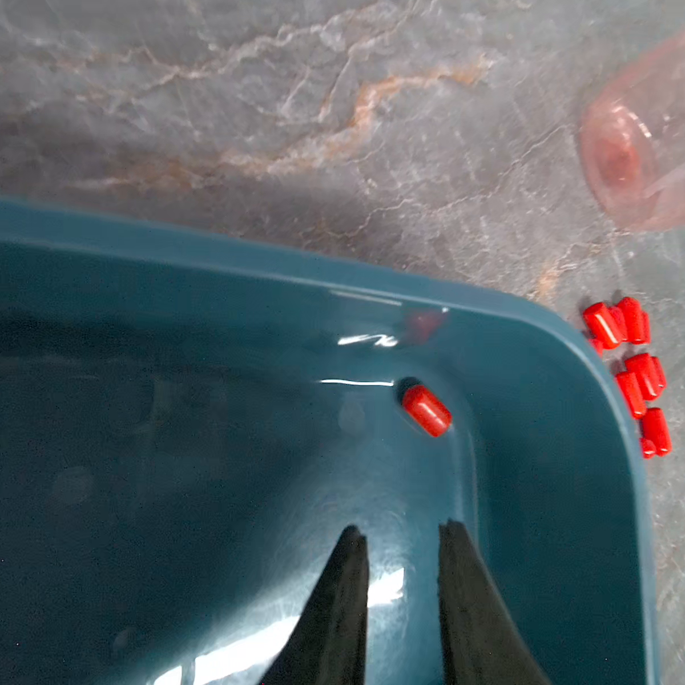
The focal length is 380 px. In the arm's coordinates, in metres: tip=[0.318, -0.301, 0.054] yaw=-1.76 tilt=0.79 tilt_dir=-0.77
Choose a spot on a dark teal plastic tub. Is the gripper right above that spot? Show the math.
Dark teal plastic tub: at (127, 426)
Where the gripper would land: (344, 514)
Gap right in the picture ≈ -0.062 m
Gap up in the picture ≈ 0.028 m
Picture right, in the arm's axes = (cos(yaw), sin(yaw)) = (cos(-1.76), sin(-1.76)) = (-0.188, -0.982)
Picture up, in the arm's axes = (-sin(yaw), cos(yaw)) = (0.982, -0.188)
Move = gap right × picture right + gap up × picture up = -0.062 × (-0.188, -0.982) + 0.028 × (0.982, -0.188) = (0.039, 0.056) m
Goal = tip + move = (0.318, -0.301) + (0.039, 0.056) = (0.357, -0.245) m
Length of the move = √(0.039² + 0.056²) = 0.068 m
Lined up (within 0.02 m)? 0.068 ≥ 0.02, so no
